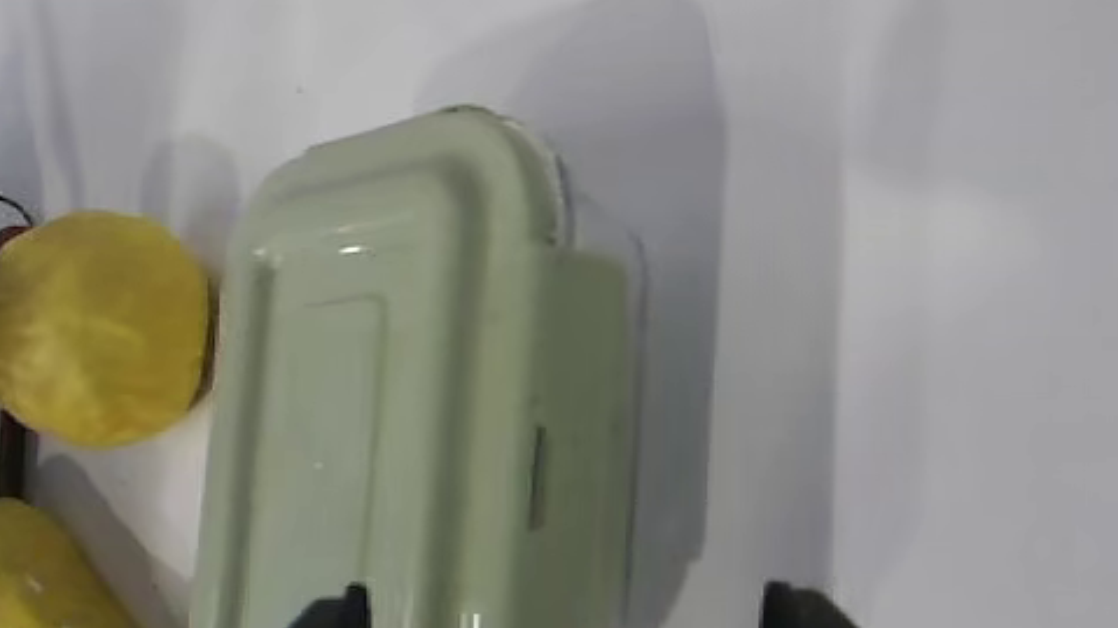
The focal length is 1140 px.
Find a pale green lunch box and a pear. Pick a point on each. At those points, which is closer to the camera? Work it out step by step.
Pale green lunch box: at (425, 435), depth ≈ 21.2 cm
Pear: at (78, 330), depth ≈ 33.0 cm
Depths: 21.2 < 33.0
Answer: pale green lunch box
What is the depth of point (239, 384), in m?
0.25
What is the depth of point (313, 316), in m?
0.24
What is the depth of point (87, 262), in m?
0.33
